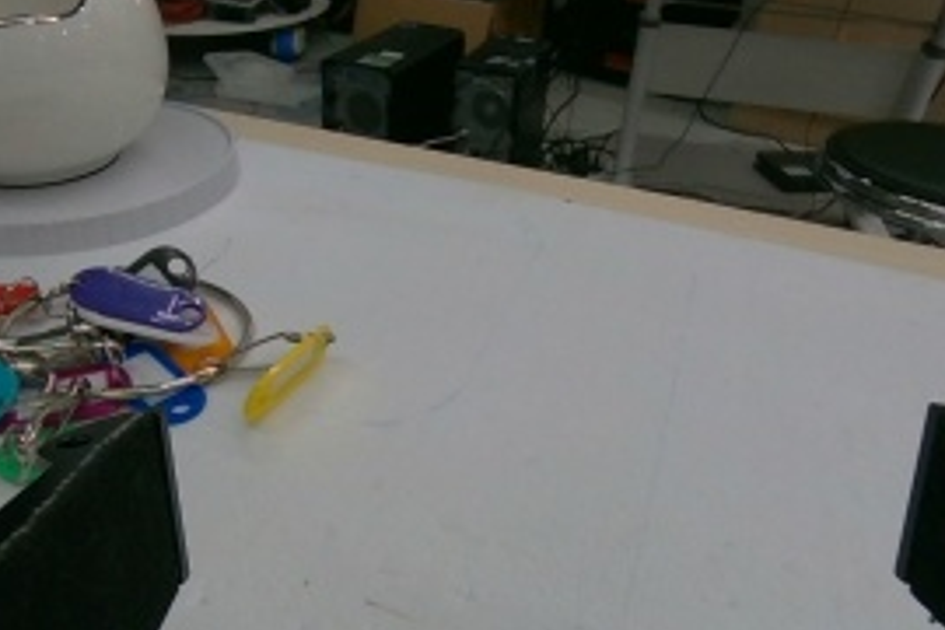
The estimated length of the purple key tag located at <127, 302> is 4.8cm.
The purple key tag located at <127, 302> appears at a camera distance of 26.9cm.
